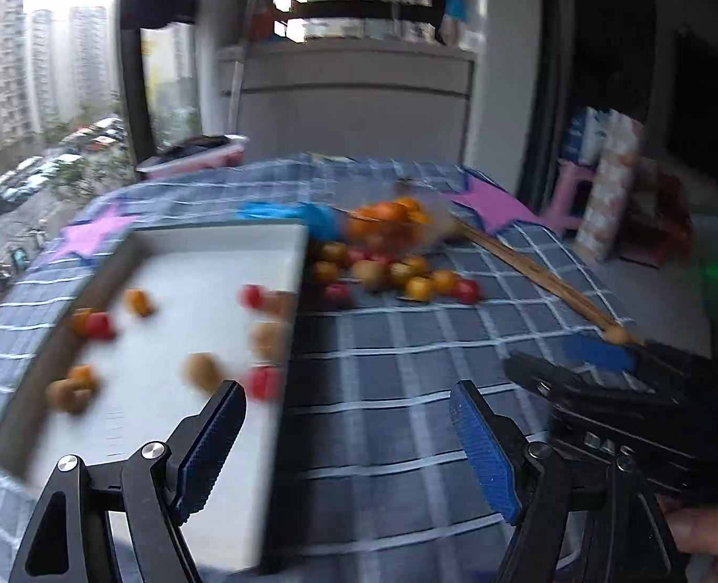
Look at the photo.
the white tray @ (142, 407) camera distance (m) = 0.172
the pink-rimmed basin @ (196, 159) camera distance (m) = 0.814
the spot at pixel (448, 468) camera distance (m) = 0.160
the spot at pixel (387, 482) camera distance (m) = 0.154
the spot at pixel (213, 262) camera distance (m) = 0.301
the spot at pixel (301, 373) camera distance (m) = 0.209
